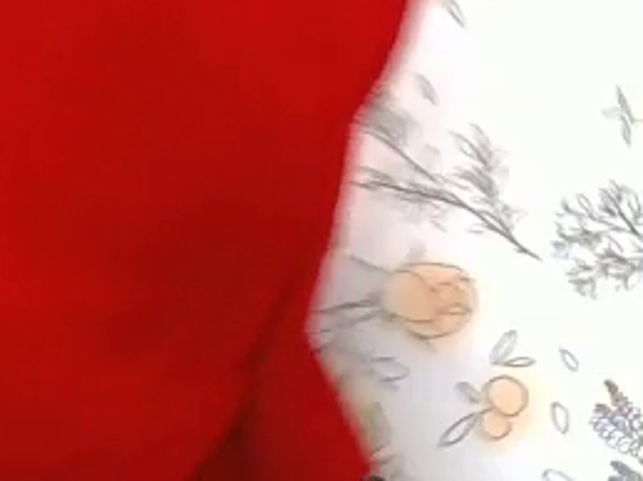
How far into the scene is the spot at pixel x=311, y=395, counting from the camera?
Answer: 0.205m
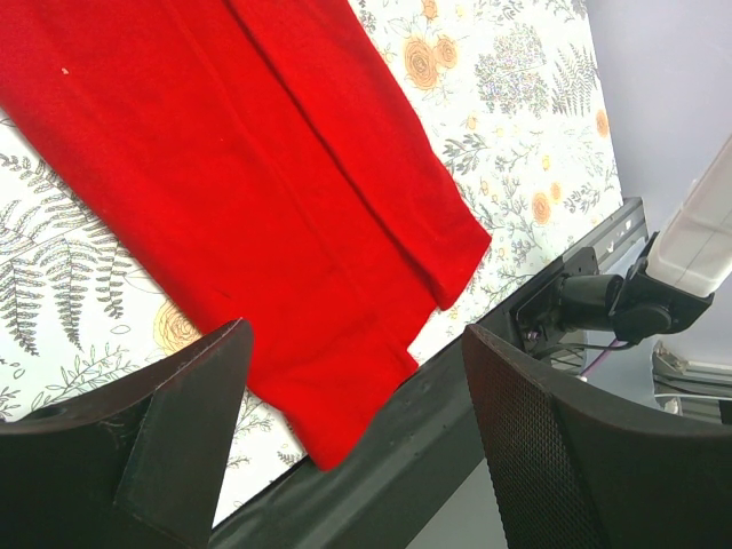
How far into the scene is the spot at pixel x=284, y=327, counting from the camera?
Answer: 0.290m
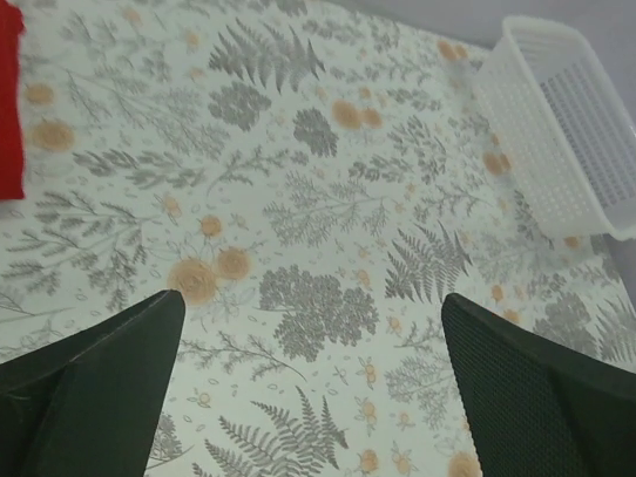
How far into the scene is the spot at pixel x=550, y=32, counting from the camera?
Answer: 0.728m
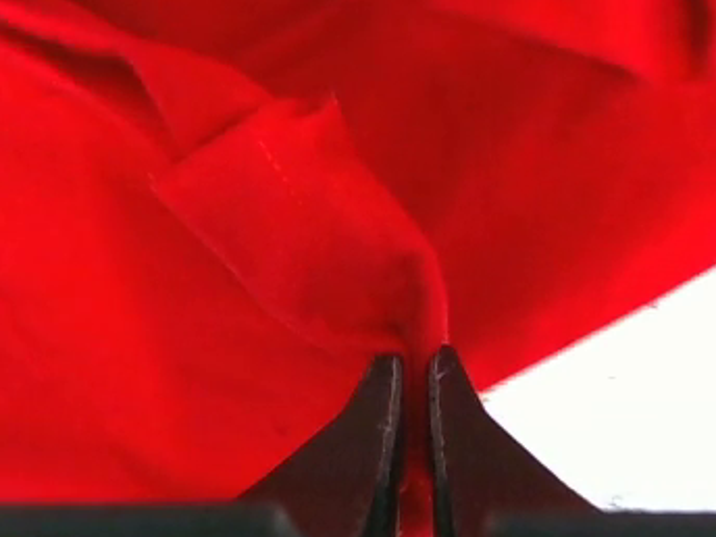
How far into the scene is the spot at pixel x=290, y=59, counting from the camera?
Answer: 0.170m
